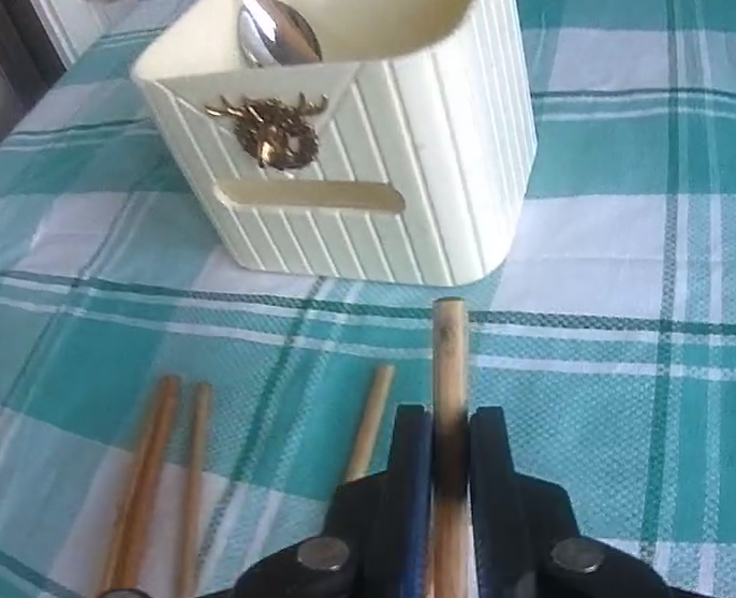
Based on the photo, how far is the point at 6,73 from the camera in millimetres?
930

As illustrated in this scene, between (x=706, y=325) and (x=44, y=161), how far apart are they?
525mm

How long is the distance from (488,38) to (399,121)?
5.5 centimetres

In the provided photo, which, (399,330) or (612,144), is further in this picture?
(612,144)

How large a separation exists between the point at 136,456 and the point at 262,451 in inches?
2.56

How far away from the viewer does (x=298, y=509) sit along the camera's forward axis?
0.259m

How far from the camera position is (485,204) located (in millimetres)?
281

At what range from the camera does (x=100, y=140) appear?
0.520 m

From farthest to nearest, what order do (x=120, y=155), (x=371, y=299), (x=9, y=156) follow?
(x=9, y=156) → (x=120, y=155) → (x=371, y=299)

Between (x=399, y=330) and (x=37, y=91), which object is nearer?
(x=399, y=330)

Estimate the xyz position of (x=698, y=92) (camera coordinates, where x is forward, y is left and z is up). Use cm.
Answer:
(34.4, -19.6, 12.2)

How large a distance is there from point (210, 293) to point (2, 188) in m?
0.311

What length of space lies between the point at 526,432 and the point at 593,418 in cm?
2.7

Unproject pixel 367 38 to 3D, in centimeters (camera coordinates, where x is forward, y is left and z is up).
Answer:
(35.1, 0.3, 14.6)

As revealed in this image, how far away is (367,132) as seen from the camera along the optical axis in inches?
9.75

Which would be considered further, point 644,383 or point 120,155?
point 120,155

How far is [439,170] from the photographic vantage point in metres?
0.255

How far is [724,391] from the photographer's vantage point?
23.4 centimetres

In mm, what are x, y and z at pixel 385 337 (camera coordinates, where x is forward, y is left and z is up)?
(302, -8, -18)

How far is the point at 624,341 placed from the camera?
0.263 meters

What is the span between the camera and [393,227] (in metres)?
0.288

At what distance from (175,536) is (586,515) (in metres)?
0.169

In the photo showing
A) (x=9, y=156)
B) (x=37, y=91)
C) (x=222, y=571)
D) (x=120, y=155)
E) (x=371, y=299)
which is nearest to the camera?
(x=222, y=571)
